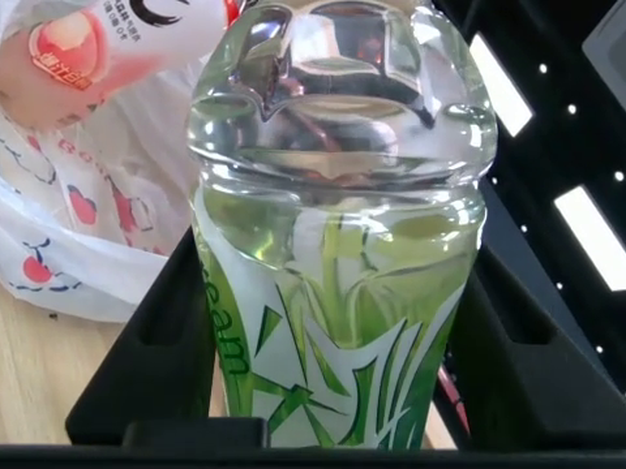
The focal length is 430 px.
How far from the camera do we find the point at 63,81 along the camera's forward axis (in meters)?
0.292

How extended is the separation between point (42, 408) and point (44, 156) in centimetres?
19.0

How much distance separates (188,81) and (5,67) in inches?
6.68

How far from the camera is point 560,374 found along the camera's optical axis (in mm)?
77

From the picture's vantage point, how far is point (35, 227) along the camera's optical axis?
0.670 feet

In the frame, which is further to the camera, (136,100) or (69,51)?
(136,100)

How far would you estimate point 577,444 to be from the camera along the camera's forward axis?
67mm

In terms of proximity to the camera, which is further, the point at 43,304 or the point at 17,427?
the point at 43,304

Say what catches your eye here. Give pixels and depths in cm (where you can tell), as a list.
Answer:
- shopping bag (38, 223): 20.4 cm
- water bottle (338, 261)

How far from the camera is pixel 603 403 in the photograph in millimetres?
72

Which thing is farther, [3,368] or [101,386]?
[3,368]

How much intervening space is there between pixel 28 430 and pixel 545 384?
0.713 ft

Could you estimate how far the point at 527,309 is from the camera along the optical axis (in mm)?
90

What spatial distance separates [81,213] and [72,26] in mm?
130

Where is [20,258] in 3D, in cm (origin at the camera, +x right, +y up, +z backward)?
(-14.7, -1.2, -21.1)

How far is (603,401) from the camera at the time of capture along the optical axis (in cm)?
7.2

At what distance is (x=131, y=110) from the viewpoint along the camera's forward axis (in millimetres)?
471

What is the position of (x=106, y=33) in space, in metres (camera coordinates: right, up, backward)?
(-0.141, 0.138, -0.287)
